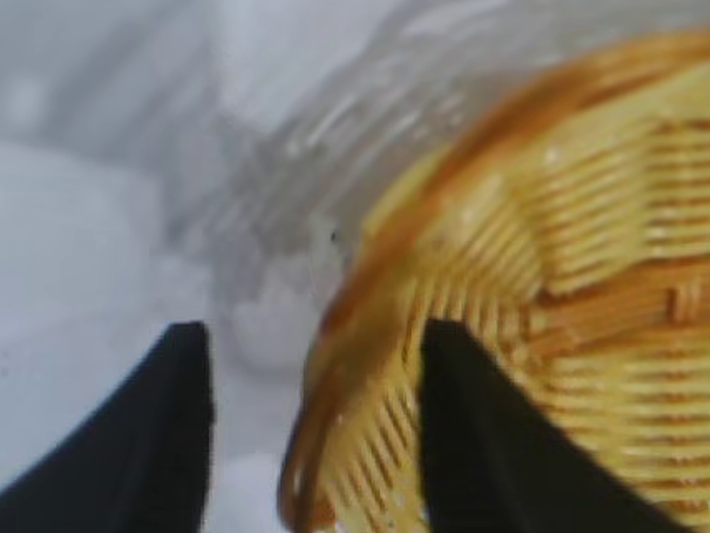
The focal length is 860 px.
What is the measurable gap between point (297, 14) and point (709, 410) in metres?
0.10

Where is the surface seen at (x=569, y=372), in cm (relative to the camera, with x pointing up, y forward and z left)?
(-1.7, 14.5, -3.5)

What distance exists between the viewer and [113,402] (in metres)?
0.10

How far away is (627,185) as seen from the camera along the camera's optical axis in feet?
0.43

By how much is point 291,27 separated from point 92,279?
56 millimetres

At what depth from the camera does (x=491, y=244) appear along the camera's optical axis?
0.13m

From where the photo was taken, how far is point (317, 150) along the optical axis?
14.1 centimetres

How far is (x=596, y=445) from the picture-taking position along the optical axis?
0.500 feet

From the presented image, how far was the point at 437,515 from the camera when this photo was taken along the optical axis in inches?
4.59

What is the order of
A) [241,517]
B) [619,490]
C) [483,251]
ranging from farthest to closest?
[241,517]
[483,251]
[619,490]

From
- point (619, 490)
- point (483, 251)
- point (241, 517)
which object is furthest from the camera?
point (241, 517)

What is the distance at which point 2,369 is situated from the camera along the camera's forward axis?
156 mm

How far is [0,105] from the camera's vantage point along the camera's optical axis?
0.13m

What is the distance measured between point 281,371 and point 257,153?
0.140ft

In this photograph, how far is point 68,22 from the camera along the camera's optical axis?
0.421ft

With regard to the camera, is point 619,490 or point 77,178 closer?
point 619,490

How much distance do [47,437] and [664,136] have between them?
0.12 meters

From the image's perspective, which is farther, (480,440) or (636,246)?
(636,246)

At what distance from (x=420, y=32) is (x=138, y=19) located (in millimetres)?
44

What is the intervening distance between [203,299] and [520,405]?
0.07 meters

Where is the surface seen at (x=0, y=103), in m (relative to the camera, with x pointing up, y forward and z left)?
(0.026, 0.133, 0.056)

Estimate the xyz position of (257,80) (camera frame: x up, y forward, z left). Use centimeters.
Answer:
(3.0, 13.5, 1.6)
